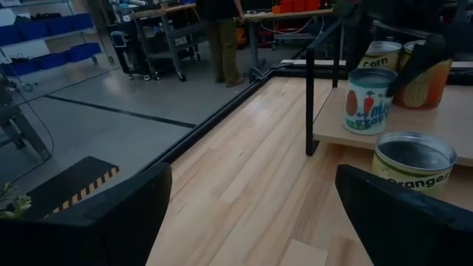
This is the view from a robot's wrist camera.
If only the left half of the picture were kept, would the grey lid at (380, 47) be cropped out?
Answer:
Yes
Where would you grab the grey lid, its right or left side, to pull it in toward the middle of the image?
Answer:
Left
